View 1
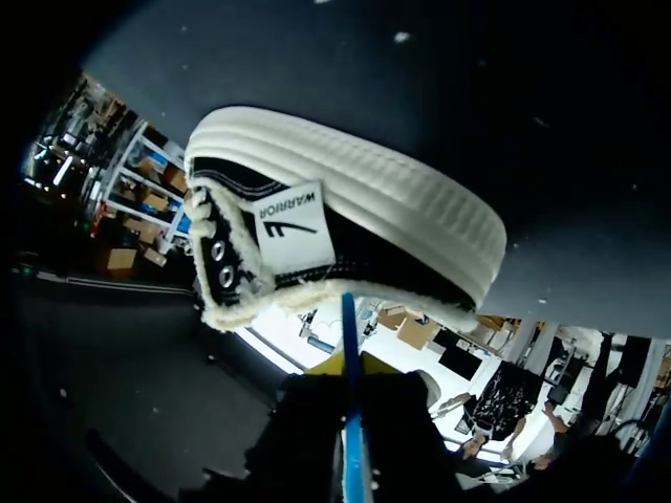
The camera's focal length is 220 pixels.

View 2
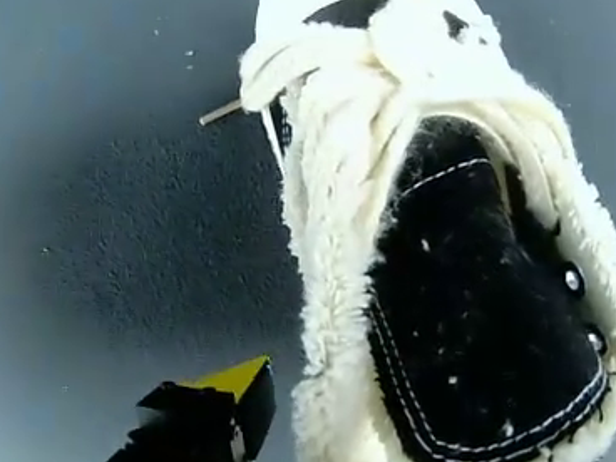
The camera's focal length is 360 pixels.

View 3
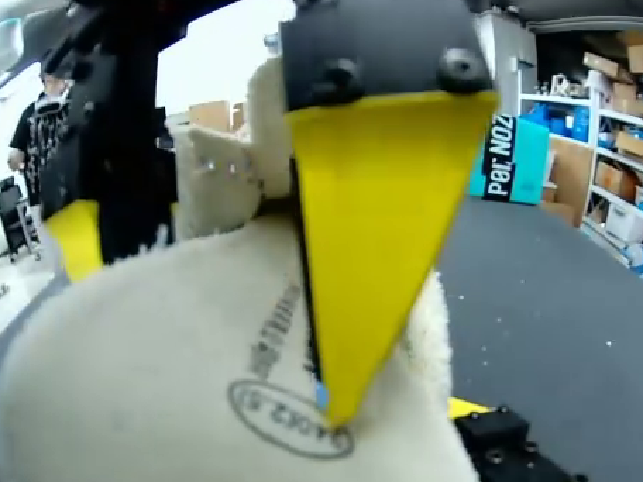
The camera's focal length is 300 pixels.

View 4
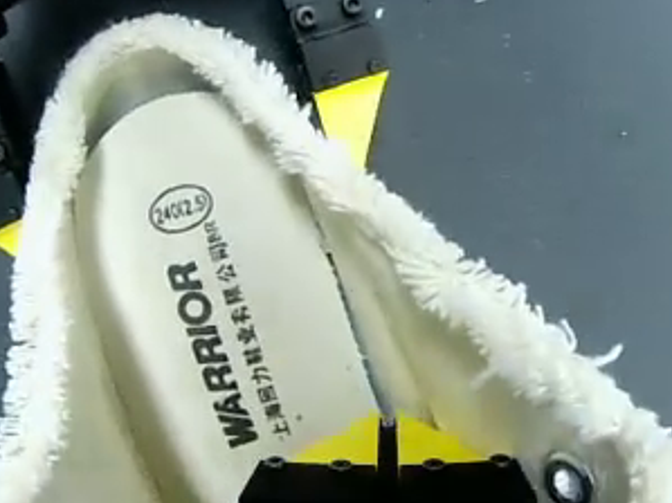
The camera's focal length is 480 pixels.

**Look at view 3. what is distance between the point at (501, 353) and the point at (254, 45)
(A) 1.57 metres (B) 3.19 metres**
(B)

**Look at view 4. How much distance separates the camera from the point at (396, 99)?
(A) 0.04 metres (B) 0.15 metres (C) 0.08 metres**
(B)

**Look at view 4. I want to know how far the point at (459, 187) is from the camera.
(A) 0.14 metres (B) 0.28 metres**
(A)

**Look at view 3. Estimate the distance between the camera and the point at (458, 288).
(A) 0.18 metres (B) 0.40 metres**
(A)

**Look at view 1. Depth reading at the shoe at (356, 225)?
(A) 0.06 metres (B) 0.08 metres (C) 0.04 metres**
(B)

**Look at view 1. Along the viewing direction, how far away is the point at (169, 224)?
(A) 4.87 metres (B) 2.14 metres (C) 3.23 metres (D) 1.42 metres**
(B)

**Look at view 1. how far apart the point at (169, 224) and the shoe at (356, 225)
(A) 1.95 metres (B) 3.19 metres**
(B)

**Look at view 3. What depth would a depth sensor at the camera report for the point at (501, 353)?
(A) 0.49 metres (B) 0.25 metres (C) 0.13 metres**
(C)

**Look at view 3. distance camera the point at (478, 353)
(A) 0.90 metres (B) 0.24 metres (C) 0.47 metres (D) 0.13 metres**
(D)

